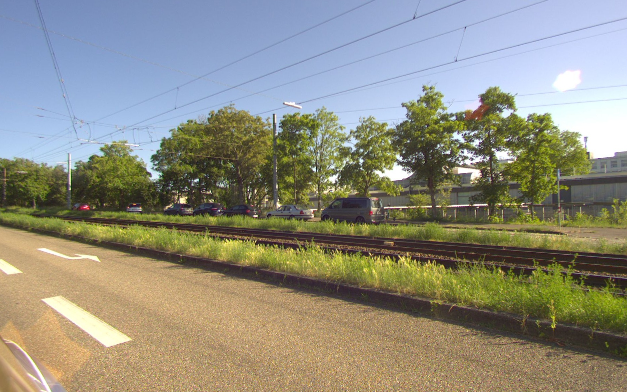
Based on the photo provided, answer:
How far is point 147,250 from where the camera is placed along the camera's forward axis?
9791mm

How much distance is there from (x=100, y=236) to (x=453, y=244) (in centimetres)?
1285

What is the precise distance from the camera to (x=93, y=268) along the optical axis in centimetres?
802

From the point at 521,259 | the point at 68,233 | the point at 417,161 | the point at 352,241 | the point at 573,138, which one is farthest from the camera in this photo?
the point at 573,138

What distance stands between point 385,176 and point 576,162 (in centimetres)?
6617

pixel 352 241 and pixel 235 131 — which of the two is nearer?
pixel 352 241

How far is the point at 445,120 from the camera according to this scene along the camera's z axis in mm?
26230

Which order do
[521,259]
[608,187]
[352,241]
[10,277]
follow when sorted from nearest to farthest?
[10,277], [521,259], [352,241], [608,187]

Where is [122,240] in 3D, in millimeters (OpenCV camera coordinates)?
(-6429, 1475, 11669)

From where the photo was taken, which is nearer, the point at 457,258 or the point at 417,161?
the point at 457,258

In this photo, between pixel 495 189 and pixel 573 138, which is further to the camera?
pixel 573 138

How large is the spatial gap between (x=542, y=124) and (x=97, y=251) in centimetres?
2789

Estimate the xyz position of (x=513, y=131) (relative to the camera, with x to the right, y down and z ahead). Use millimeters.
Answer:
(13072, -4064, 22721)

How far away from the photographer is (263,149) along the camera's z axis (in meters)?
49.9

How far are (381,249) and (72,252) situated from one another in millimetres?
9825

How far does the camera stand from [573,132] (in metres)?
79.7

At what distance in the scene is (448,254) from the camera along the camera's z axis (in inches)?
383

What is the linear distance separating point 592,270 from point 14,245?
18.1 meters

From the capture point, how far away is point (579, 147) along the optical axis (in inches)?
3008

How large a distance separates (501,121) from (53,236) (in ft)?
95.7

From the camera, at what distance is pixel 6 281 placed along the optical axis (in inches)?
267

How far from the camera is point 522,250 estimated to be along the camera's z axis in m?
10.5

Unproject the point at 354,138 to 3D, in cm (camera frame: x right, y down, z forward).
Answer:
(406, -550, 3438)
